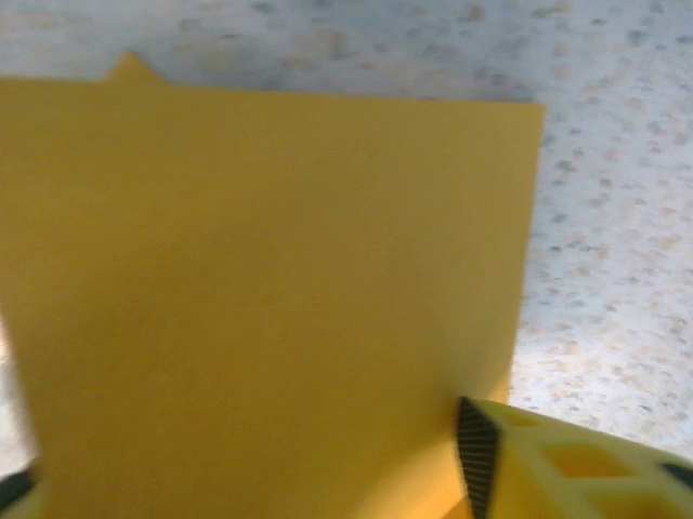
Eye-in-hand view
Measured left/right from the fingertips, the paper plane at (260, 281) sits 1.4 cm to the left.
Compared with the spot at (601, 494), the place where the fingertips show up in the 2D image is higher.
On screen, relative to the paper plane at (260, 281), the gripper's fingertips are lower.
